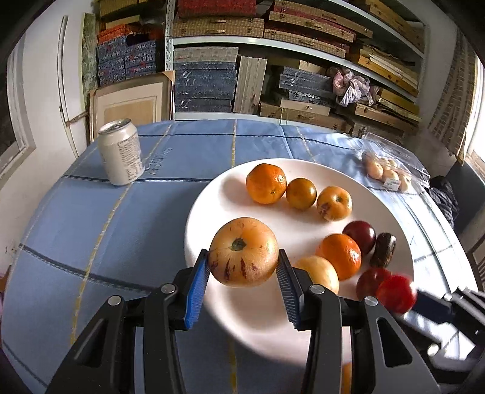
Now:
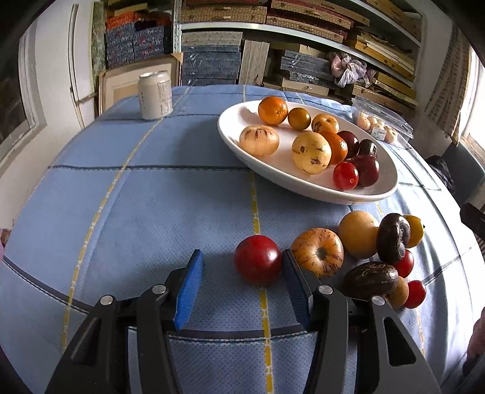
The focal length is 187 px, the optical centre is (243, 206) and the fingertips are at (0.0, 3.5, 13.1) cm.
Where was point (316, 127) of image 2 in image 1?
[322, 209]
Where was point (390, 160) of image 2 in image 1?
[406, 244]
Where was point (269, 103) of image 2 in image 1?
[260, 178]
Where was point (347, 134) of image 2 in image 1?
[361, 227]
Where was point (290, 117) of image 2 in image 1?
[290, 193]
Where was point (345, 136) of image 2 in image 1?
[358, 233]
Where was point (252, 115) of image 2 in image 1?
[239, 187]
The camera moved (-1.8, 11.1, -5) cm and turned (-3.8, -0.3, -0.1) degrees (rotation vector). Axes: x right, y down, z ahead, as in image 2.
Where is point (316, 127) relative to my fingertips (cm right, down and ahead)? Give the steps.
Same point in image 1: (322, 209)
Lens distortion: too large to triangulate
Depth by eye ≈ 25.3 cm
Right of the camera ≈ 11.1 cm
Down from the camera ≈ -12.1 cm
Offset = (right, down, depth) - fingertips = (11.1, -12.1, 25.3) - (0.0, 3.5, 13.1) = (11.1, -15.6, 12.2) cm
Would the fingertips close on that exact spot? no
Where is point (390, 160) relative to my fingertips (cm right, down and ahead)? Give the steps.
Same point in image 1: (406, 244)
Lens distortion: too large to triangulate
Depth by eye ≈ 20.5 cm
Right of the camera ≈ 21.5 cm
Down from the camera ≈ -6.7 cm
Offset = (right, down, depth) - fingertips = (21.5, -6.7, 20.5) - (0.0, 3.5, 13.1) = (21.5, -10.2, 7.4) cm
Would the fingertips close on that exact spot? no
